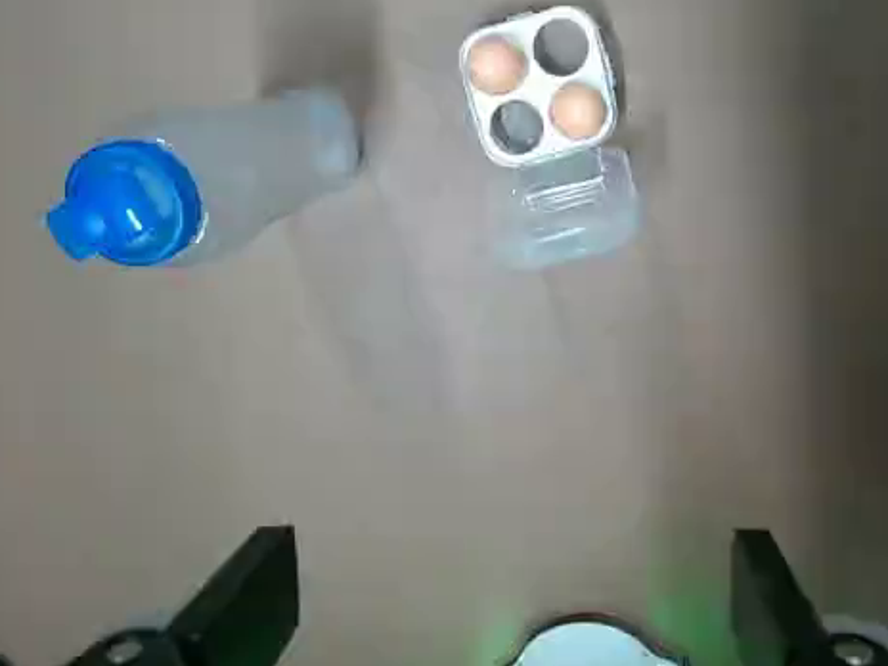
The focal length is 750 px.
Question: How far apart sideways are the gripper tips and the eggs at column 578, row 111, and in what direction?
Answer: 0.016 m to the right

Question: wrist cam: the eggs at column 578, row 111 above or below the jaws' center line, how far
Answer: 0.136 m up

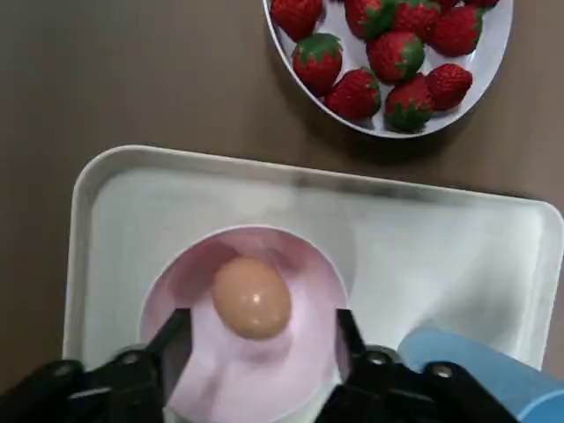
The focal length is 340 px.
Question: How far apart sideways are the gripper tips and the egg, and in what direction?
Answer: 0.008 m to the left

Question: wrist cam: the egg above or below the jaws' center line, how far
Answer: 0.009 m up

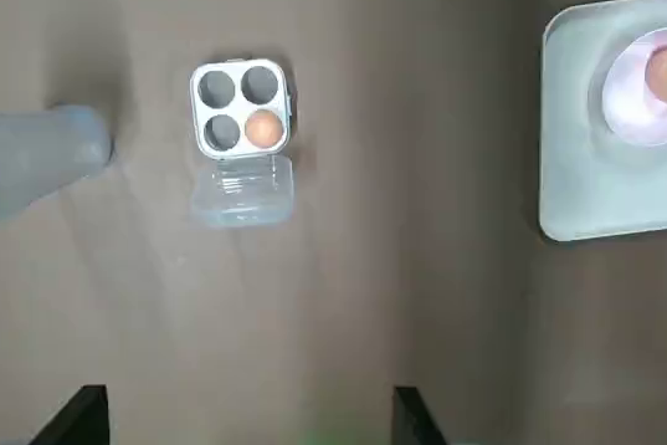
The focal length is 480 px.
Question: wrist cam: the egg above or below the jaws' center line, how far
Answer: 0.116 m up

